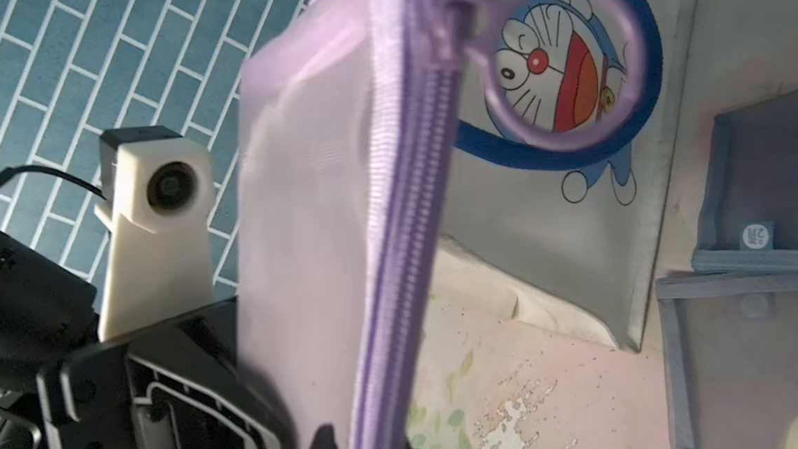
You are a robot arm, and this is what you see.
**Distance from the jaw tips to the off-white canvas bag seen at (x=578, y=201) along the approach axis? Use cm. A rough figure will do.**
24 cm

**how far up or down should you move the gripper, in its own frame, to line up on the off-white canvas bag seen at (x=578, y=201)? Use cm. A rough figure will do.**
Down by 9 cm

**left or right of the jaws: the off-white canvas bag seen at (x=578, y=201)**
Right

